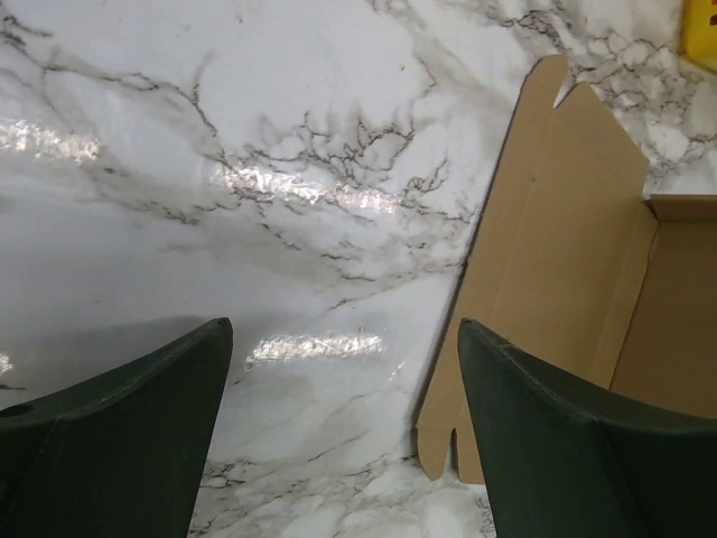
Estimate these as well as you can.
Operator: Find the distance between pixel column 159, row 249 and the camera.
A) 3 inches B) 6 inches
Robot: B) 6 inches
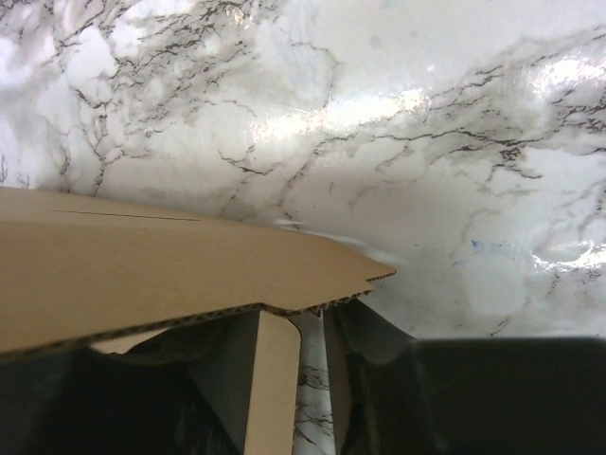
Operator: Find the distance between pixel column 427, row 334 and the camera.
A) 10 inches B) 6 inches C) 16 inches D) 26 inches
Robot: B) 6 inches
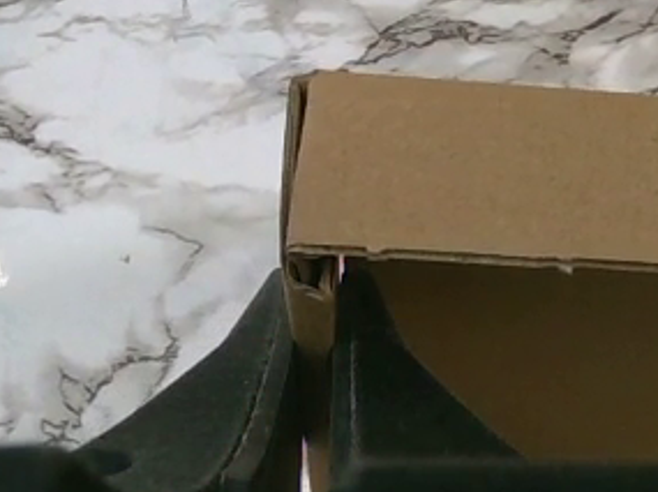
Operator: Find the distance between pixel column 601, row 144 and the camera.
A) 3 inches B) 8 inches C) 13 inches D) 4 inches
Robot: D) 4 inches
